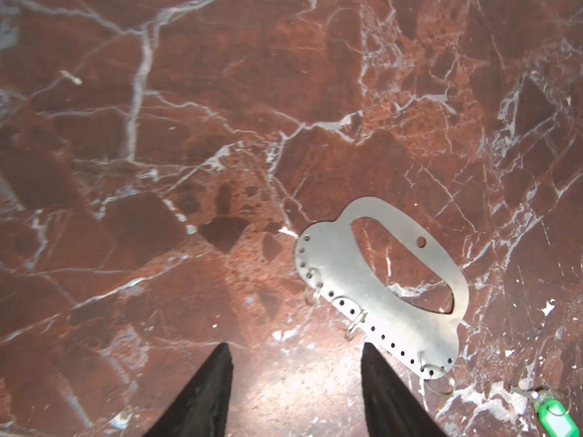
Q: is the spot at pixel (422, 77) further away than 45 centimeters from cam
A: Nope
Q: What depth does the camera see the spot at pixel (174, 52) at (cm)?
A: Estimated at 16.2 centimeters.
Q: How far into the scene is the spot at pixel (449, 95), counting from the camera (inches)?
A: I'd estimate 7.4 inches.
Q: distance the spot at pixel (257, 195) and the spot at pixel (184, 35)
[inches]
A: Approximately 4.3 inches.
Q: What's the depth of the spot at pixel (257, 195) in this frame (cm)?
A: It's 16.9 centimeters away.
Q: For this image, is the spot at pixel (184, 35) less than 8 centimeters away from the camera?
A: Nope
